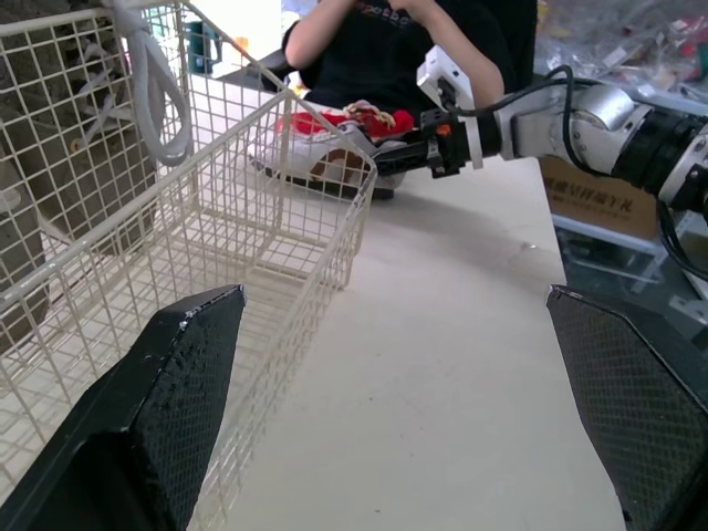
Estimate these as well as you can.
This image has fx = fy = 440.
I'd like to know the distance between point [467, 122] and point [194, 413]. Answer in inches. 15.3 inches
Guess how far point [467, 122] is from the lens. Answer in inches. 15.9 inches
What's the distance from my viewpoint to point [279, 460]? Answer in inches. 8.9 inches
